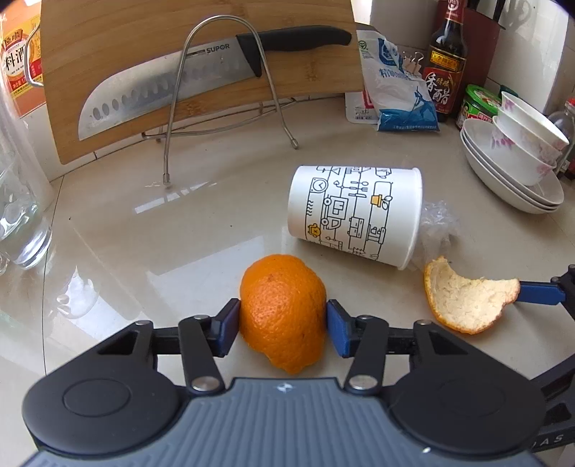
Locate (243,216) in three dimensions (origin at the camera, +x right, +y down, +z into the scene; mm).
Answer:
(-34, -20, 218)

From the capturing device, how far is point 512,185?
0.210m

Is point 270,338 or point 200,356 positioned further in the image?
point 270,338

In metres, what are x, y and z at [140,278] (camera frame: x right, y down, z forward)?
(-0.107, 0.027, 0.178)

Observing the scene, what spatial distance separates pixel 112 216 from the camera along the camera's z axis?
0.216m

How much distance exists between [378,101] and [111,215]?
13.60 inches

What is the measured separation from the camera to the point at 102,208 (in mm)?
222

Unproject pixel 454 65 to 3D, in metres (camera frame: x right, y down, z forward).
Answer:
(0.262, -0.273, 0.285)

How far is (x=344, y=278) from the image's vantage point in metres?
0.184

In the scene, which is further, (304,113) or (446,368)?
(304,113)

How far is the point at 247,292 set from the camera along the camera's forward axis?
0.465 ft

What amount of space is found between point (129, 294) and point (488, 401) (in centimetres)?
20.7

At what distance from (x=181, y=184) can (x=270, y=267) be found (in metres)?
0.150

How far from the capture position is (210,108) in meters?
0.227

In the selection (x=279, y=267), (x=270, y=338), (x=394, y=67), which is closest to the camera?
(x=270, y=338)

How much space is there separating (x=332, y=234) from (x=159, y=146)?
249 mm

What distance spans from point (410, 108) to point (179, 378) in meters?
0.386

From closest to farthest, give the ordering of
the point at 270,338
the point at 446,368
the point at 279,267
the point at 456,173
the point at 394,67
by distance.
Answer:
the point at 446,368 < the point at 270,338 < the point at 279,267 < the point at 456,173 < the point at 394,67

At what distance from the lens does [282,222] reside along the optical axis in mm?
215

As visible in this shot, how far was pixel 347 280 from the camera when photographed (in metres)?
0.183

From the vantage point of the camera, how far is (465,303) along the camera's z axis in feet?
0.532

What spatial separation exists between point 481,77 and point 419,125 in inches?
9.18

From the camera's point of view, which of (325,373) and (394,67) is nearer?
(325,373)
